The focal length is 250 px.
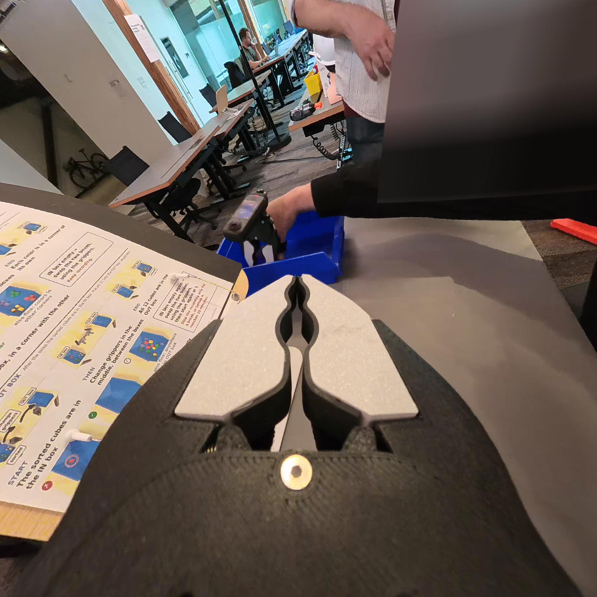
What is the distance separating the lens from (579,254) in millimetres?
1164

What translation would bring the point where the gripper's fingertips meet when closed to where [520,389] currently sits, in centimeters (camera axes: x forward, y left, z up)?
(17.0, -27.7, -12.3)

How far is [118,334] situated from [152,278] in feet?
0.279

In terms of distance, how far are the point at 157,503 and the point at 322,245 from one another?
2.043 ft

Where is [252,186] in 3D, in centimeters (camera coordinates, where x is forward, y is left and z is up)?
(326.9, 59.5, 145.9)

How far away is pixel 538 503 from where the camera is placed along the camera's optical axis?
0.827ft

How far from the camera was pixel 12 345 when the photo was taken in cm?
25.0

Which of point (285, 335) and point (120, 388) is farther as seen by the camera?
point (120, 388)

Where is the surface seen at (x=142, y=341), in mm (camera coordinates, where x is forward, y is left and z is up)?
(298, 185, -52)

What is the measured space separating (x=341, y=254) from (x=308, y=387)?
50.2 centimetres

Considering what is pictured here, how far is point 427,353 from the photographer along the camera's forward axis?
381 millimetres

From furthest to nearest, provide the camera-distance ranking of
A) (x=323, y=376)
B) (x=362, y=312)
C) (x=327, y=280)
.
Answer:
(x=327, y=280) > (x=362, y=312) > (x=323, y=376)

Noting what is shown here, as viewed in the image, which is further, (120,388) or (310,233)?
(310,233)

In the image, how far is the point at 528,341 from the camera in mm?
340

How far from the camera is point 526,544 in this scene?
0.043m

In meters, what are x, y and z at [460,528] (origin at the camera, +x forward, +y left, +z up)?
(0.042, -0.027, -0.039)

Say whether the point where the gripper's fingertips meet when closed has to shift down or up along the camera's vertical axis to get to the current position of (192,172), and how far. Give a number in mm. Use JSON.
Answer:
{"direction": "up", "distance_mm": 1144}

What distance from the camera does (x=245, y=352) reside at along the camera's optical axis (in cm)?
8.1

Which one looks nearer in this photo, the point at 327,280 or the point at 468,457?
the point at 468,457

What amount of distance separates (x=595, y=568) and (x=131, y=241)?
0.603m

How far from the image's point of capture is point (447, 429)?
6.0cm

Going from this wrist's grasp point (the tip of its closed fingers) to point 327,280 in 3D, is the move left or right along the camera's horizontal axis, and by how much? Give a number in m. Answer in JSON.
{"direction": "right", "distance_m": 0.062}

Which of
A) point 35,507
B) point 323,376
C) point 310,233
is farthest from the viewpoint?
point 310,233

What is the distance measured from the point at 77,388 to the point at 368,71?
0.995 metres

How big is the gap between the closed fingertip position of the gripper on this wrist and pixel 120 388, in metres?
0.250

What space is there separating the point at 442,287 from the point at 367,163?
26.1 centimetres

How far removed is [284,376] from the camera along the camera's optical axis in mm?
72
